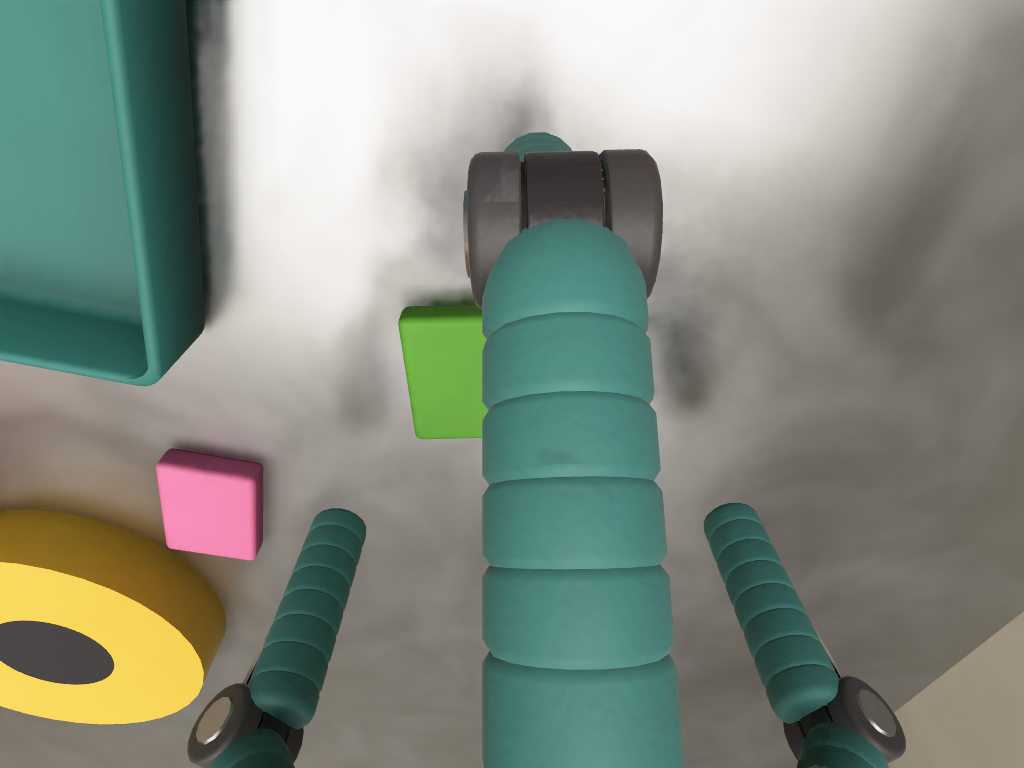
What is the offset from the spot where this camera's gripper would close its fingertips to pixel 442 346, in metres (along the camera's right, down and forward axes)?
(-0.022, -0.020, 0.008)

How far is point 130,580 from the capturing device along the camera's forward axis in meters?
0.180

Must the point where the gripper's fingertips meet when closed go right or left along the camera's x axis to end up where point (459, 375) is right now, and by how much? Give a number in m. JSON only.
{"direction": "left", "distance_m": 0.019}

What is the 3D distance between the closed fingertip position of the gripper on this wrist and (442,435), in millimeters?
35

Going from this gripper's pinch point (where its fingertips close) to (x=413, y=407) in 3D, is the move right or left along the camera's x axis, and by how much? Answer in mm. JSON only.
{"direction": "left", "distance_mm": 31}

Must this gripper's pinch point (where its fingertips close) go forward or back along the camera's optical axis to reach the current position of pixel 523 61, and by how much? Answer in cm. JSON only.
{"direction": "back", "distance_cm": 1.8}

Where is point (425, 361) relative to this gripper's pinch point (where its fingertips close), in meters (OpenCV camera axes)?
(-0.027, -0.017, 0.011)

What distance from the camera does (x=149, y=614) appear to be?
7.17 inches

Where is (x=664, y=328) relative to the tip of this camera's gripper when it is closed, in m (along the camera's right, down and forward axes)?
(0.034, -0.026, 0.016)

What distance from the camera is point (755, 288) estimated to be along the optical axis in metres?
0.141

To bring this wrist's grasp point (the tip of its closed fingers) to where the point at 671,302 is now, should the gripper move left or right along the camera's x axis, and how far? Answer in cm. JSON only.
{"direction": "right", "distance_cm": 3.5}

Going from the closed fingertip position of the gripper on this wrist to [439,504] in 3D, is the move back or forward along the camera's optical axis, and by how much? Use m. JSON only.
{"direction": "forward", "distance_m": 0.053}

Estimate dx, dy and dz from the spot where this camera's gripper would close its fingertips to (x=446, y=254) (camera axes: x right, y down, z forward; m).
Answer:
(-0.021, -0.042, 0.004)

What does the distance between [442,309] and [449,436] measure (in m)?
0.037

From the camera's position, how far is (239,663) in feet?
0.773

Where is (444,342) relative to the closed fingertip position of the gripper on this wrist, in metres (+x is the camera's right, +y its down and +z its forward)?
(-0.022, -0.021, 0.008)

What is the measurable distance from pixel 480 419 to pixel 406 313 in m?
0.035

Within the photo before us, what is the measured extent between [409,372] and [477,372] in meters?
0.017

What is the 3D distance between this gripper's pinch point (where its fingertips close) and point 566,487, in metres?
0.093

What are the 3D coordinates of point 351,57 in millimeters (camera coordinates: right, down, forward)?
(-32, -65, 112)
